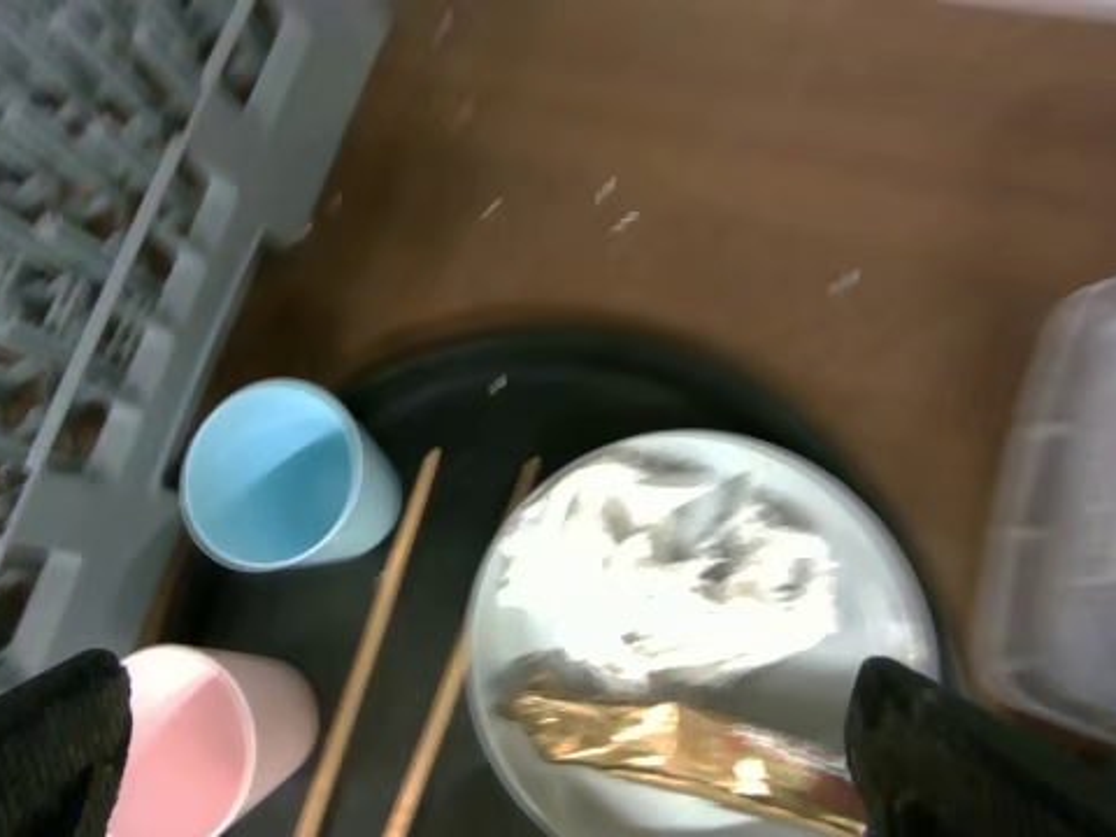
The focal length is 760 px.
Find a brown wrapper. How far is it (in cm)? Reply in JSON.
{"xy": [668, 745], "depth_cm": 30.3}
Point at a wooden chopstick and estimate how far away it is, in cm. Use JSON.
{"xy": [317, 800], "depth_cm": 34.8}
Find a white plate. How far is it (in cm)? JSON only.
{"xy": [787, 698], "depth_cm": 31.6}
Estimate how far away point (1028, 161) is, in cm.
35.7
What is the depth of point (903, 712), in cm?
8.2
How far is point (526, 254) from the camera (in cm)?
39.9
